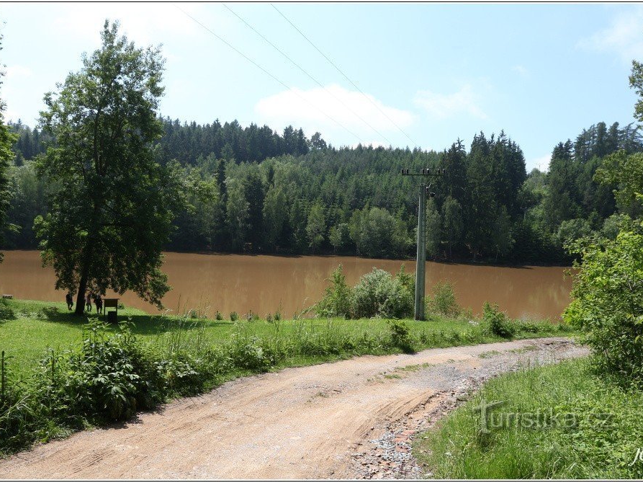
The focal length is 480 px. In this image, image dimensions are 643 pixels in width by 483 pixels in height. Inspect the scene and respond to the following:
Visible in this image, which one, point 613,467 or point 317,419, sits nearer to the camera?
point 613,467

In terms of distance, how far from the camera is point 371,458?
6.09 metres

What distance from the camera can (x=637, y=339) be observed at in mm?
8288

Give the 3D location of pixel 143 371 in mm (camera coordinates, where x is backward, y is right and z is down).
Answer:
(-7493, -2765, 2020)

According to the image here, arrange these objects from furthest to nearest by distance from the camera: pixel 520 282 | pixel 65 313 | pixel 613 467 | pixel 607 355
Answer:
pixel 520 282 → pixel 65 313 → pixel 607 355 → pixel 613 467

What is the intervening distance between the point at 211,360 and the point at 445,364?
6357 millimetres

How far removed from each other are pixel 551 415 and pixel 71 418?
21.1 ft

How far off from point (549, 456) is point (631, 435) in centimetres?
98

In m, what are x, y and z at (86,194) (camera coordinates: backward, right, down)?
(-23.92, -11.66, -2.34)

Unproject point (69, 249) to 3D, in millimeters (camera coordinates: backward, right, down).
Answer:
(-24125, -12636, 414)

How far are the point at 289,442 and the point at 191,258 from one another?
231 ft

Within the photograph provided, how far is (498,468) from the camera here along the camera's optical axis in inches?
209

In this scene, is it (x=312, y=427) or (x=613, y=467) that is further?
(x=312, y=427)

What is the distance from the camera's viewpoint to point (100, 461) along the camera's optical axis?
5.39 meters

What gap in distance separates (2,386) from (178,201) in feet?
68.4

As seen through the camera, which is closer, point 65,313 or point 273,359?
point 273,359

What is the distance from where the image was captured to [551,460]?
17.9ft

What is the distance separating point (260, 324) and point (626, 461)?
15877 millimetres

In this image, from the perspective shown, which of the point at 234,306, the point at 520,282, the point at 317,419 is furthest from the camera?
the point at 520,282

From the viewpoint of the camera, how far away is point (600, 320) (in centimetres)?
936

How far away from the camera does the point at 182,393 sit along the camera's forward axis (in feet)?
26.0

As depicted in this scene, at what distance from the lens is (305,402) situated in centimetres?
812

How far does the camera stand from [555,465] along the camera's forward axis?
5346 mm
